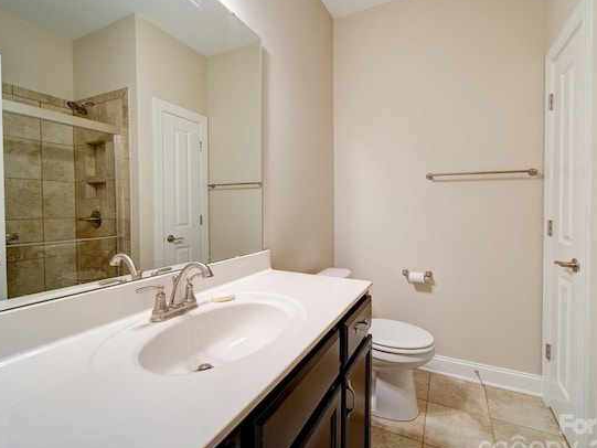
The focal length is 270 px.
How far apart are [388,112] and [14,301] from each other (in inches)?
80.0

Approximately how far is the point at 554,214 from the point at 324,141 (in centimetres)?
146

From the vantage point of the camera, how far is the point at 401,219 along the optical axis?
1.90 metres

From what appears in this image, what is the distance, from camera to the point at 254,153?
4.36 ft

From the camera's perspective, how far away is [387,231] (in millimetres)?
1952

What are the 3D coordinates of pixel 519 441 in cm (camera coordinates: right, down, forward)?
(107, 105, 127)

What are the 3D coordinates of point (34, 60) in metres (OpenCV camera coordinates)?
(-0.62, -0.39, 0.68)

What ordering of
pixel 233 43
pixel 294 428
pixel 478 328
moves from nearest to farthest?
pixel 294 428, pixel 233 43, pixel 478 328

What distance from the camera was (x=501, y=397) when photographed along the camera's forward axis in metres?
1.57

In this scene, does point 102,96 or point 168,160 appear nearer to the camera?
point 102,96

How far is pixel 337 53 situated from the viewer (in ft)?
6.78

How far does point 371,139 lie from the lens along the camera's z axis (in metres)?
1.97

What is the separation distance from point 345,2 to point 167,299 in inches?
87.1

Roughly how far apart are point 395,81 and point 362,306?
1638 mm

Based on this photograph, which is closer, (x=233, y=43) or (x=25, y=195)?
(x=25, y=195)

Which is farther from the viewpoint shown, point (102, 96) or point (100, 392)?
point (102, 96)

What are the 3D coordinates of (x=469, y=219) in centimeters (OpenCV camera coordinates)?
(112, -3, 168)

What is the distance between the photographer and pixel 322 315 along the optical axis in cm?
81

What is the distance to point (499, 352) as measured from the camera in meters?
1.66

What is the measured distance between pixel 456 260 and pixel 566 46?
4.16 feet

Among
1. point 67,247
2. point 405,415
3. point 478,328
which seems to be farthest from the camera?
point 478,328

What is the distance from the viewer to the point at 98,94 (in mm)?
780

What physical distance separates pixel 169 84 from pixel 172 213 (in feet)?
1.49
